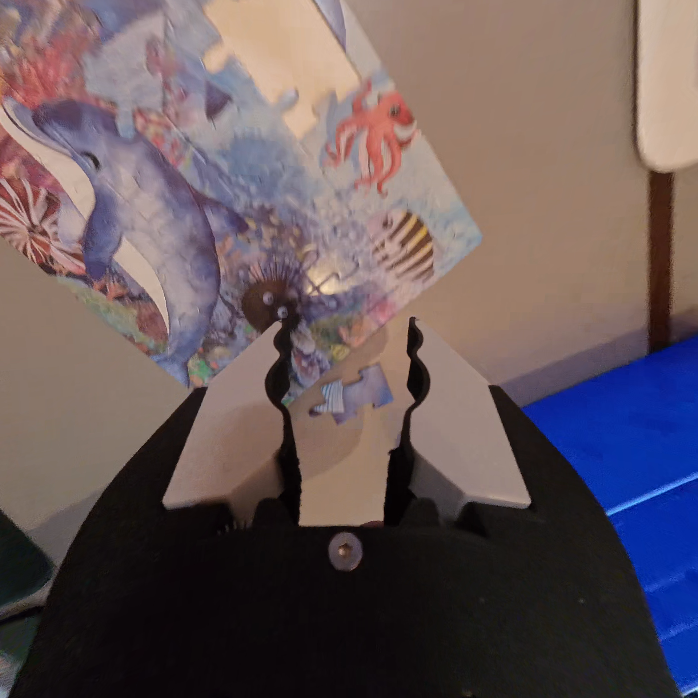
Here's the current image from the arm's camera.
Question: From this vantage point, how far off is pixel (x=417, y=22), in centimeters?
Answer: About 15.7 centimeters.

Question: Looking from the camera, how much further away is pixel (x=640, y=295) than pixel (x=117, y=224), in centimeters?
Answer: 6.4 centimeters more distance.

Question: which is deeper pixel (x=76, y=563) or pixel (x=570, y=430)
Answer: It's pixel (x=570, y=430).

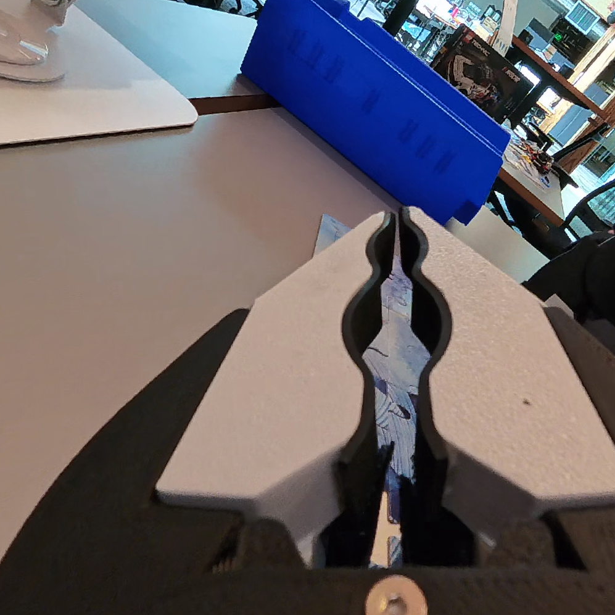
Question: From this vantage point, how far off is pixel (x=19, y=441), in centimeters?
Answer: About 17.9 centimeters.

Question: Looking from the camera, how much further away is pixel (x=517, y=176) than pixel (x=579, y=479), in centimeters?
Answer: 154.2 centimeters more distance.

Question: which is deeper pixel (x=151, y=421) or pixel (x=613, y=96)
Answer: It's pixel (x=613, y=96).

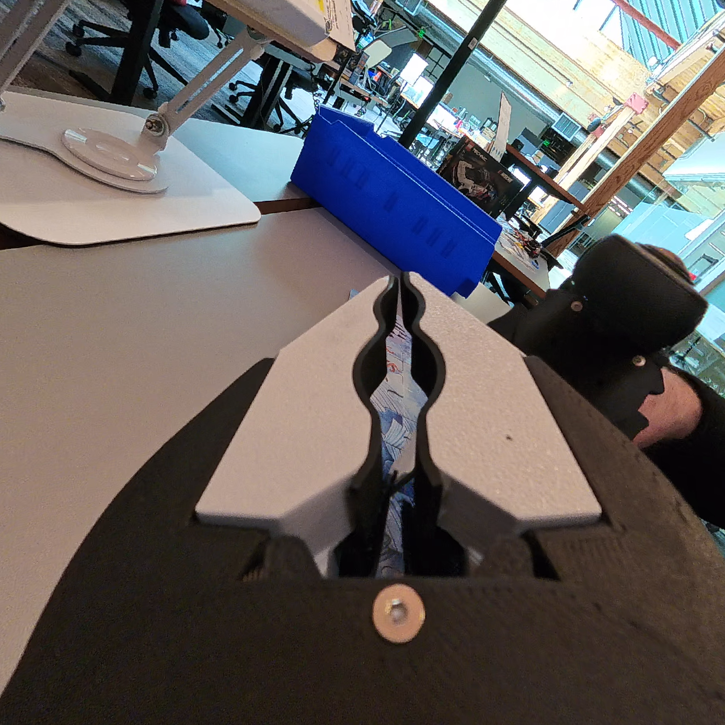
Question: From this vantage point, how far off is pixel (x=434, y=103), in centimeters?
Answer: About 136.9 centimeters.

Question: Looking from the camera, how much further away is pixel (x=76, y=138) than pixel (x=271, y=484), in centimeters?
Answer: 24.5 centimeters more distance.

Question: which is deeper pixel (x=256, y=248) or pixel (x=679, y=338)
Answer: It's pixel (x=256, y=248).

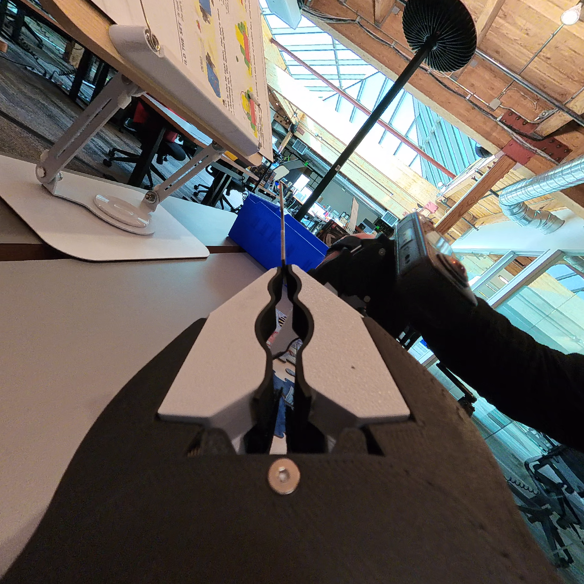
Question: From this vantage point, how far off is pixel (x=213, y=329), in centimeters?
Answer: About 8.8 centimeters.

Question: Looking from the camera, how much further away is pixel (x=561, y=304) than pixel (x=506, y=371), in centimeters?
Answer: 278.6 centimeters more distance.

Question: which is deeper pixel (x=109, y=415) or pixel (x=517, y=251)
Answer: It's pixel (x=517, y=251).

